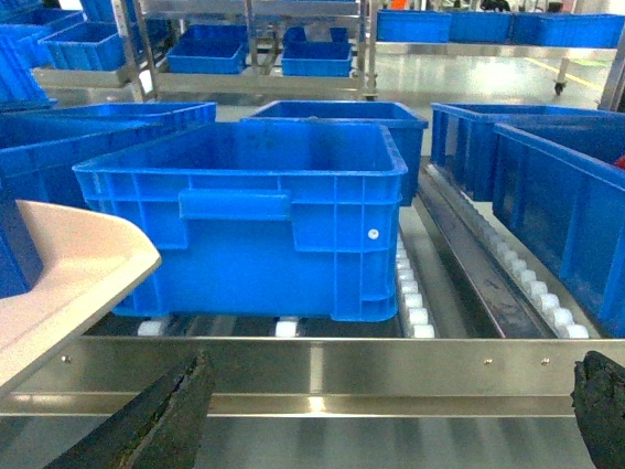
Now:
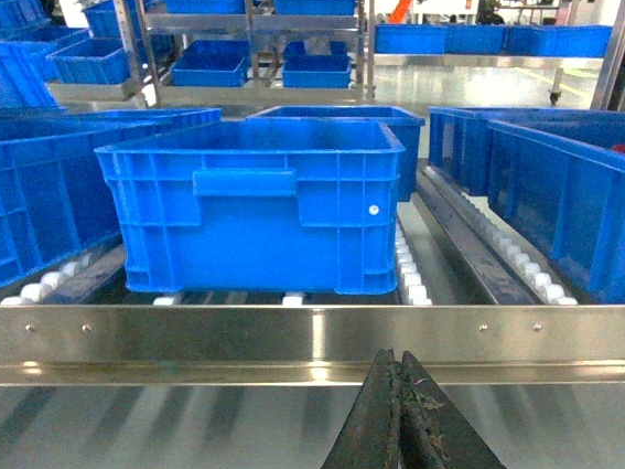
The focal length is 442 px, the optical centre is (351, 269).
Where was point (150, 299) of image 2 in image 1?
[135, 323]
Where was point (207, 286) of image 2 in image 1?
[196, 310]
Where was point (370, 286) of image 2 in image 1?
[369, 312]
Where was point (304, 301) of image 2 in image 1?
[298, 329]
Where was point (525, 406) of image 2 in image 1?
[526, 420]
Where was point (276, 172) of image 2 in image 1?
[268, 195]
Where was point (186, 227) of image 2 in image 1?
[173, 250]
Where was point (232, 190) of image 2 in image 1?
[221, 213]
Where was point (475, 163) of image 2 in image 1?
[480, 167]
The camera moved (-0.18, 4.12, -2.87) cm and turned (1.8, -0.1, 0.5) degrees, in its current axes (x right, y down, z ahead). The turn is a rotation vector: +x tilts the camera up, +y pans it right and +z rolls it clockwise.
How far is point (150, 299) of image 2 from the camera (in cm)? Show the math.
In image 1: (135, 323)
Lens distortion: small
Corrected for the turn = (135, 323) rotated by (-1.8, 0.1, -0.5) degrees = (136, 339)
Disparity in y = 339 − 299 = 40 px
Pixels from centre = 339 − 269 = 70 px
Depth = (focal length × move down − pixels from centre × move ahead) / disparity = (442 × 4.12 − 70 × (-2.87)) / 40 = (1821.04 − (-200.9)) / 40 = 2021.94 / 40 = 50.5 cm
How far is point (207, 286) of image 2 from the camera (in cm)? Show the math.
In image 1: (196, 310)
Lens distortion: small
Corrected for the turn = (196, 310) rotated by (-1.8, 0.1, -0.5) degrees = (197, 325)
Disparity in y = 325 − 286 = 39 px
Pixels from centre = 325 − 269 = 56 px
Depth = (focal length × move down − pixels from centre × move ahead) / disparity = (442 × 4.12 − 56 × (-2.87)) / 39 = (1821.04 − (-160.72)) / 39 = 1981.76 / 39 = 50.8 cm
